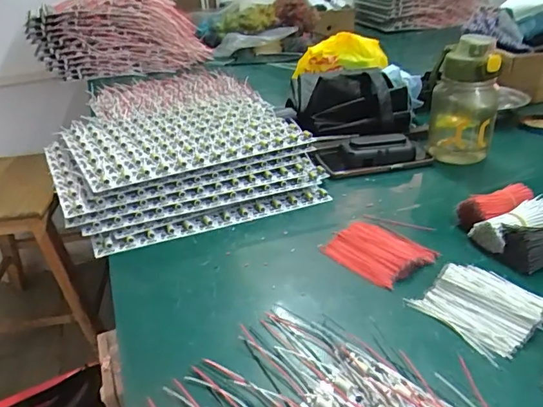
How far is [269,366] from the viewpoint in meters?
0.352

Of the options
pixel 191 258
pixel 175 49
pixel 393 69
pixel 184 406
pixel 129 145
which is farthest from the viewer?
pixel 175 49

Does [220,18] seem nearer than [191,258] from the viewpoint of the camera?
No

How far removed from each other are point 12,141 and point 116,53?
46.7cm

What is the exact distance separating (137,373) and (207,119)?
0.424m

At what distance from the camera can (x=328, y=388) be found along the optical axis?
33.0 centimetres

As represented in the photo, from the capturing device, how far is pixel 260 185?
1.854 ft

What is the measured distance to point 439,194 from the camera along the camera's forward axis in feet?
1.963

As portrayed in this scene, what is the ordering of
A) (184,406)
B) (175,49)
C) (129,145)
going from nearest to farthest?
(184,406), (129,145), (175,49)

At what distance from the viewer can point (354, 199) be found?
0.583 m

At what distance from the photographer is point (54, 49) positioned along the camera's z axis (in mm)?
1098

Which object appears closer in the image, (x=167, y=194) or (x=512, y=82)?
(x=167, y=194)

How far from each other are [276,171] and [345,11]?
915 mm

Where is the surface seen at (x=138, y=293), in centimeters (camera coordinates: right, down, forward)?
(-12.5, 8.5, 42.9)

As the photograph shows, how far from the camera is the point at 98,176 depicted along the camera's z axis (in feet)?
1.717

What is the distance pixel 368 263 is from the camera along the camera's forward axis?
0.455 metres

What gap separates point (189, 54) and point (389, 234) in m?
0.886

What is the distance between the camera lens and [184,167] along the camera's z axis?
545 millimetres

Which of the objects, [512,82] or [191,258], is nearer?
[191,258]

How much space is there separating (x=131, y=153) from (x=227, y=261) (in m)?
0.209

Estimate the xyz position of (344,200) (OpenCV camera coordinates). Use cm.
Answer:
(9.2, -0.4, 58.2)

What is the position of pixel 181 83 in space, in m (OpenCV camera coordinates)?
(-0.195, -0.260, 0.989)

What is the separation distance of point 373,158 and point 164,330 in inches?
15.12
